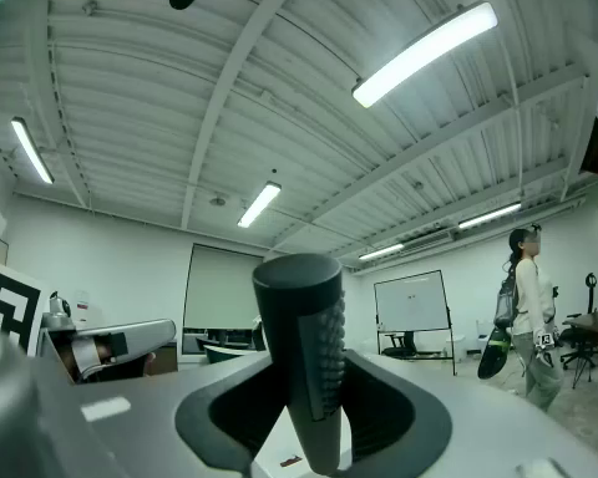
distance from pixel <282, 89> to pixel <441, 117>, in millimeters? 1595 millimeters
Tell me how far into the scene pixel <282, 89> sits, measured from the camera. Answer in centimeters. 145.7 centimeters
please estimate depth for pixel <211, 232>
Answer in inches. 145.3 inches
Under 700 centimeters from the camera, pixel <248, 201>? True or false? True
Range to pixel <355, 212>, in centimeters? 324.7 centimeters
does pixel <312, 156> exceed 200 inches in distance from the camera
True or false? False
